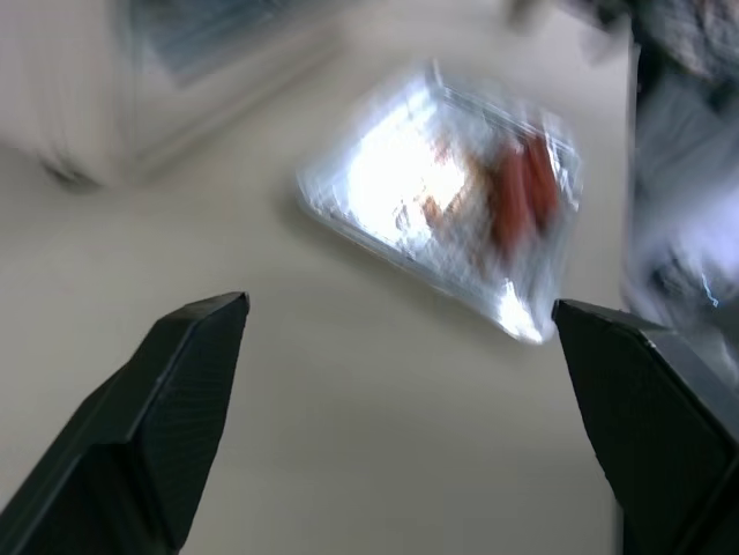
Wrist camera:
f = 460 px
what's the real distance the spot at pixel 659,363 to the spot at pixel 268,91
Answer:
26.3 centimeters
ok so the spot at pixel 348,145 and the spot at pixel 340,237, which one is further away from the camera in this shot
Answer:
the spot at pixel 348,145
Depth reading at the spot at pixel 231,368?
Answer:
9.2 centimeters
